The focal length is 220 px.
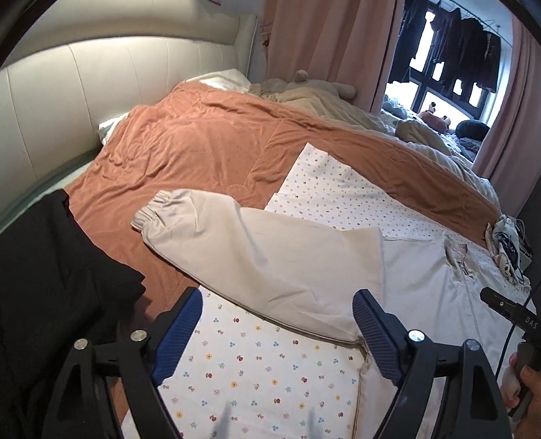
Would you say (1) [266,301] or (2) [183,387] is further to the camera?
(1) [266,301]

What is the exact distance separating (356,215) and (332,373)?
1.299 ft

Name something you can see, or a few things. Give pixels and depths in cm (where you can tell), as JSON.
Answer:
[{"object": "folded black garment", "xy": [49, 275]}, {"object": "rust-orange quilt", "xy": [212, 149], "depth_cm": 51.9}, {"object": "wide bed", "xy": [42, 106]}, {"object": "white sheet", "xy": [262, 380], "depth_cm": 21.2}, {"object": "gathered cuff", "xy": [149, 212], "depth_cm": 36.0}]

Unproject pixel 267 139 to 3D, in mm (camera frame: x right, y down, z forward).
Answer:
(-9, -226, 600)

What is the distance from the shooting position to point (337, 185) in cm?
59.9

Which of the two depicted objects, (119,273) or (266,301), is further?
(266,301)

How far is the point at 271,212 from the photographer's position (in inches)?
18.28

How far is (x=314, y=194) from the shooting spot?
54.3 centimetres

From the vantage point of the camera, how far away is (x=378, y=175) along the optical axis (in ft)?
2.073

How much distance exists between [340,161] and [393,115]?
109.5 cm

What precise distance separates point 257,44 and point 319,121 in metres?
0.946

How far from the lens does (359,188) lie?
610mm

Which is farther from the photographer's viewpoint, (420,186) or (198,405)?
(420,186)

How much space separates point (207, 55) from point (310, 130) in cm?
66.9

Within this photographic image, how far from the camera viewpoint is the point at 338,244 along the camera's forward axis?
43.6 centimetres

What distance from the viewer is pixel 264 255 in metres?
0.371

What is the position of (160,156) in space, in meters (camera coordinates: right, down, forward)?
(-0.268, -0.156, 0.480)

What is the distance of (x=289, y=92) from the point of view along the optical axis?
0.870m
